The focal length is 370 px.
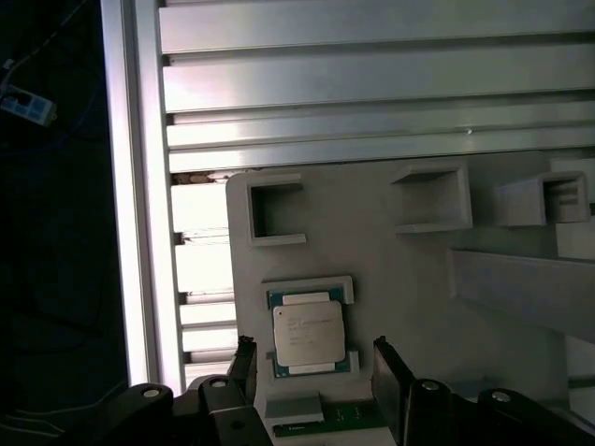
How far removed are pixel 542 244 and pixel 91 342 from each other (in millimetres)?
1162

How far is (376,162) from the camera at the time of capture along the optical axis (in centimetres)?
24.5

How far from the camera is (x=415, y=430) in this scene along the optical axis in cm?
8.6

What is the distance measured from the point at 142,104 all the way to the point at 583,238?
314 millimetres

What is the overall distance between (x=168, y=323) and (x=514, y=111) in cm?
27.5

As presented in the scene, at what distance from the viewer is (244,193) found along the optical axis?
7.97 inches

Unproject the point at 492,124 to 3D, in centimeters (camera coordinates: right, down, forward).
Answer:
(13.3, -6.7, 25.4)

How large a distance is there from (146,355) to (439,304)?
7.75 inches

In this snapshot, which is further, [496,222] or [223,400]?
[496,222]

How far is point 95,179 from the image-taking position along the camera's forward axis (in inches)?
41.80

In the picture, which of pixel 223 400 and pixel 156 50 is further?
pixel 156 50

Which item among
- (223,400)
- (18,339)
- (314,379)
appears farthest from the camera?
(18,339)

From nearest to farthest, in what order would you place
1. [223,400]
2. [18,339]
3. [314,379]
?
[223,400]
[314,379]
[18,339]

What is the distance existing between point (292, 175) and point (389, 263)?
0.091 meters

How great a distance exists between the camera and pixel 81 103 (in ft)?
3.499

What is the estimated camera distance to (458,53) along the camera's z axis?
25.3 cm

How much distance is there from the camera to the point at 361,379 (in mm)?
241

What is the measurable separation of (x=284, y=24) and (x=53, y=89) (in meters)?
1.102

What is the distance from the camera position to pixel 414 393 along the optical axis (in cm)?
10.2

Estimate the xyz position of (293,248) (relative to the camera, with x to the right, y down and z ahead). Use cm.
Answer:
(-0.3, 1.6, 24.1)

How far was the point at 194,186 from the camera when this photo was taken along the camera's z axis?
0.247m

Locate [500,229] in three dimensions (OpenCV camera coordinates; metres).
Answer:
(0.136, 0.004, 0.247)

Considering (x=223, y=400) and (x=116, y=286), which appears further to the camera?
(x=116, y=286)
